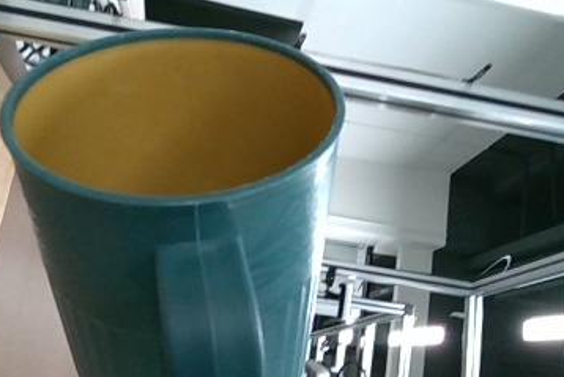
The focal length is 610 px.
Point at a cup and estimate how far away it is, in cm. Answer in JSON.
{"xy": [172, 150], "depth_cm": 18.6}
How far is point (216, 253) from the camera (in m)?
0.116
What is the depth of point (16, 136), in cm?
13.1
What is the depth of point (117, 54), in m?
0.166
